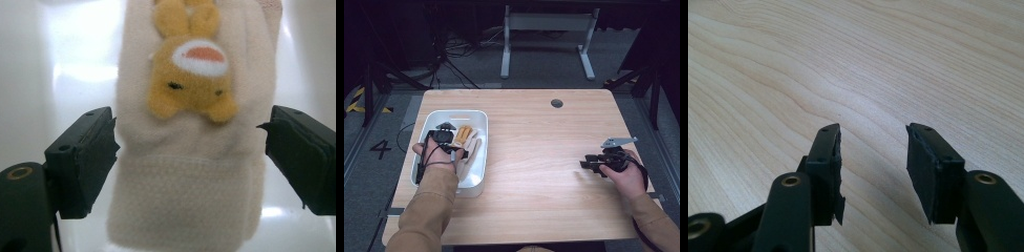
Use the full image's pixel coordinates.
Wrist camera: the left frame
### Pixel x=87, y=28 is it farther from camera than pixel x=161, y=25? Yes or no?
Yes

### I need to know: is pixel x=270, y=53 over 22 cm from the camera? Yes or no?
No

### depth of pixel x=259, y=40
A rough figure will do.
Approx. 15 cm

